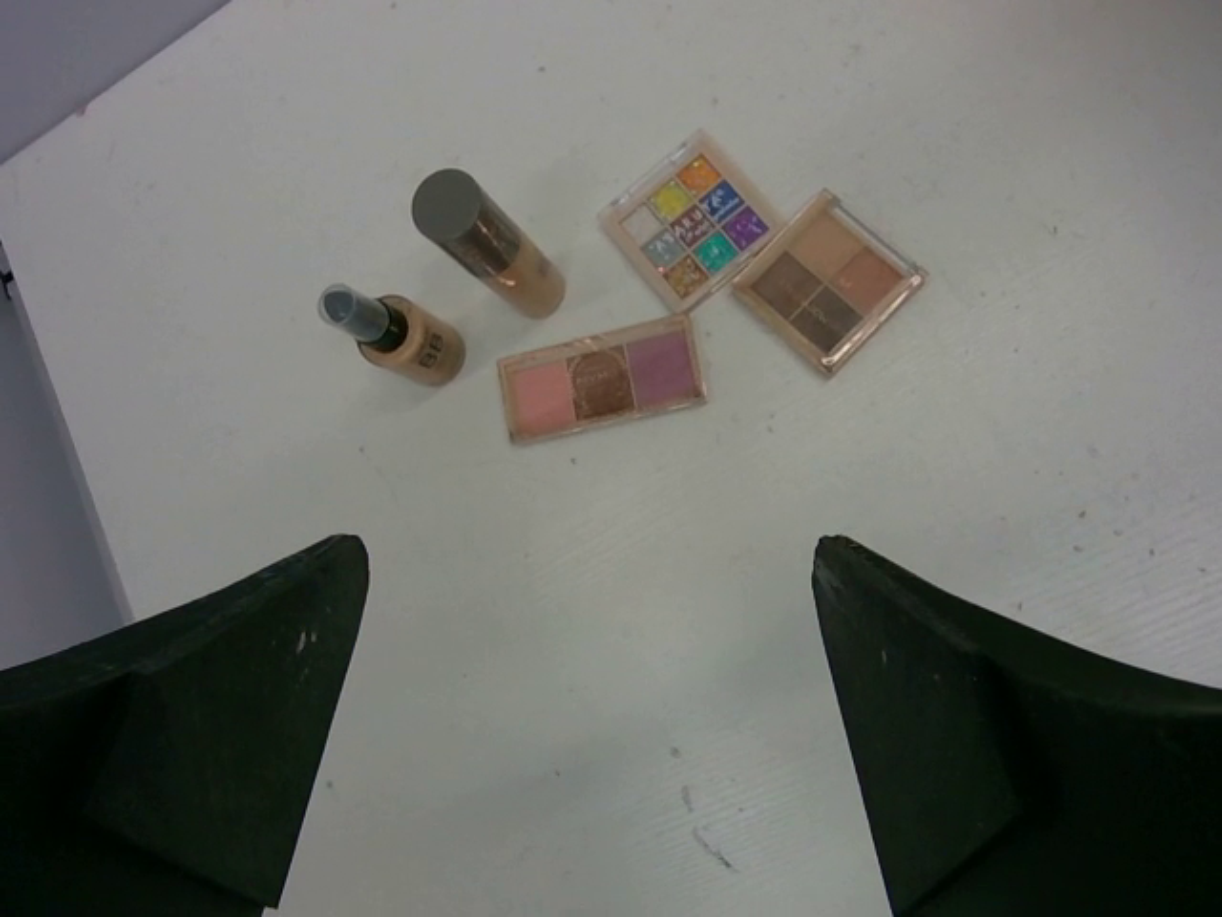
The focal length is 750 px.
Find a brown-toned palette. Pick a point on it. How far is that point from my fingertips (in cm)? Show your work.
Where the fingertips would meet: at (587, 550), depth ≈ 14.9 cm
Brown-toned palette: at (825, 281), depth ≈ 36.5 cm
Forward = object depth - fingertip depth = 36.5 - 14.9 = 21.6 cm
Right of the fingertips ≈ 10.8 cm
Down from the fingertips ≈ -10.8 cm
Distance = sqrt(forward^2 + right^2 + down^2) = sqrt(21.6^2 + 10.8^2 + (-10.8)^2) = 26.5 cm
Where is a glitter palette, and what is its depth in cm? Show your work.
Location: (694, 220)
Opposite edges: (638, 268), (746, 178)
Span in the image = sqrt((746 - 638)^2 + (268 - 178)^2) = 141 px
Actual span ≈ 7.2 cm
Depth = focal length * actual span / span in the image = 750 * 7.2 / 141 = 38.3 cm
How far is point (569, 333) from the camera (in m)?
0.398
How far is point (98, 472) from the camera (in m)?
0.457
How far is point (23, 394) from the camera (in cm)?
49.2
